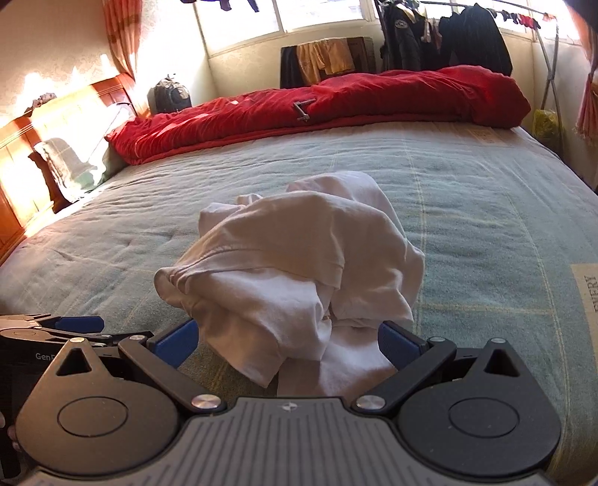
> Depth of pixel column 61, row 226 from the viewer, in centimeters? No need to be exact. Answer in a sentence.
Relative to the camera, pixel column 61, row 226 sits at a depth of 72 cm.
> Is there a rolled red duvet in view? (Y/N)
Y.
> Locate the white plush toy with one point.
I can't answer that: there isn't a white plush toy in the photo.
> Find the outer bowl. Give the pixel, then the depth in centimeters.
I can't spot any outer bowl.
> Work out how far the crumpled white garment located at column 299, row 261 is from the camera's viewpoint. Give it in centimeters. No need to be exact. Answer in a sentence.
Along the camera's viewing axis, the crumpled white garment located at column 299, row 261 is 21 cm out.
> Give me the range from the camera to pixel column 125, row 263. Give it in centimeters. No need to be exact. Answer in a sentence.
Measured from the camera, pixel column 125, row 263 is 41 cm away.
